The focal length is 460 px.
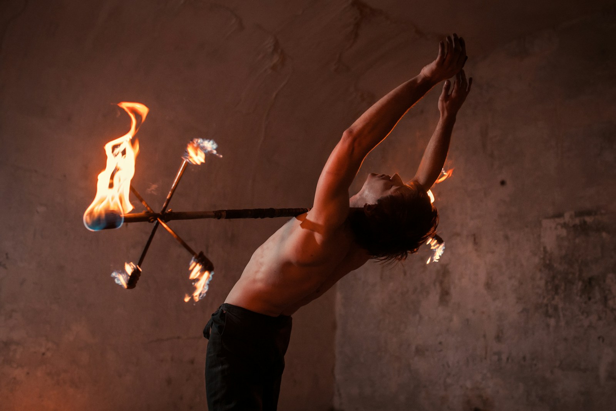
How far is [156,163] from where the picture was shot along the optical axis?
3.20 meters

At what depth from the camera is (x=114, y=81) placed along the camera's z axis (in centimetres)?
283

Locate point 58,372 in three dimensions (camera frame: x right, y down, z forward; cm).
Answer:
(-147, 99, 271)

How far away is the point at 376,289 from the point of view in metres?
4.20

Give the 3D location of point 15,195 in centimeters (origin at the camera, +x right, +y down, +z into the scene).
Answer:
(-165, -5, 258)

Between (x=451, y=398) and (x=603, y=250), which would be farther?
(x=451, y=398)

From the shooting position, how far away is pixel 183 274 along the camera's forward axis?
3.36m

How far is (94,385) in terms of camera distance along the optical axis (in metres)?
2.85

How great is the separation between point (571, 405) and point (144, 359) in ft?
9.32

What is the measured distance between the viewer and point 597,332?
9.69 ft

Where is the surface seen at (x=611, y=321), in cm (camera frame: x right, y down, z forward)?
(193, 73, 291)

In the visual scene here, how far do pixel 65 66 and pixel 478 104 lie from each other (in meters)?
3.02

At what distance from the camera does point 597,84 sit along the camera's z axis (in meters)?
3.17

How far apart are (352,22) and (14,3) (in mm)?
2091

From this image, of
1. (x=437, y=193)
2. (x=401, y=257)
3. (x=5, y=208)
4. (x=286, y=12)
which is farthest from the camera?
(x=437, y=193)

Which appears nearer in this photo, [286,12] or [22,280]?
[22,280]

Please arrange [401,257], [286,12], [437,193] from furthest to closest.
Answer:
[437,193]
[286,12]
[401,257]

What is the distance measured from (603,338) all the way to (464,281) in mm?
984

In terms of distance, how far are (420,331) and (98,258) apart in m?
2.54

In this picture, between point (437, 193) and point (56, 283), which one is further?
point (437, 193)

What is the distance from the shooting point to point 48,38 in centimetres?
247

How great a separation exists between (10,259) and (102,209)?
73.6 inches

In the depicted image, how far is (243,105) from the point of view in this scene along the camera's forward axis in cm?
349
